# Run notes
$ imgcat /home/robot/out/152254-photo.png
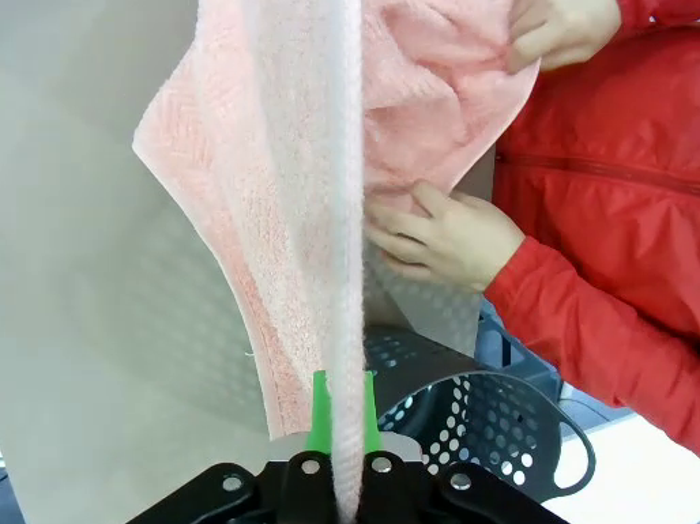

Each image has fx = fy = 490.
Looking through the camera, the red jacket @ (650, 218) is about 38.3 centimeters away.
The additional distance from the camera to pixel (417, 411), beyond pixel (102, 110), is 19.7 centimeters.
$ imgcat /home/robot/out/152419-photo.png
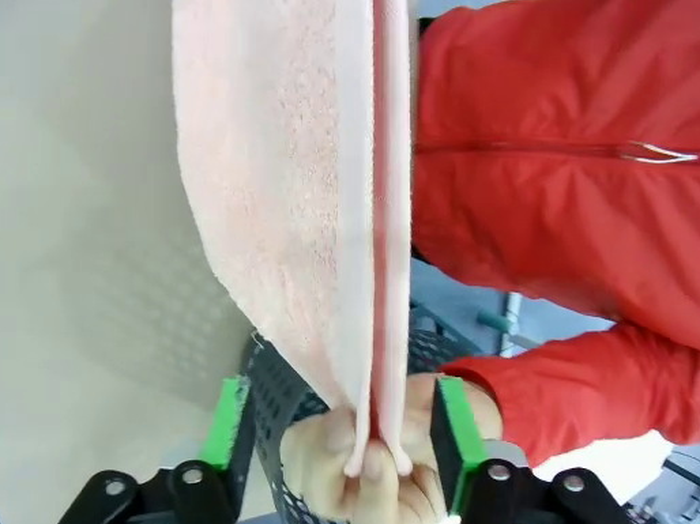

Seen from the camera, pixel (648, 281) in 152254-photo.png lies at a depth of 39.8 centimeters.
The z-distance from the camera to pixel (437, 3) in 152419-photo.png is 160.7 centimeters.
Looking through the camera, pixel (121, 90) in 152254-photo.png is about 41.5 centimeters away.
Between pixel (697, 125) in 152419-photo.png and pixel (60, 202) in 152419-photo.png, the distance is 62.1 centimeters.
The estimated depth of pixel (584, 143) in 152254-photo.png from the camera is 44.5 centimeters.
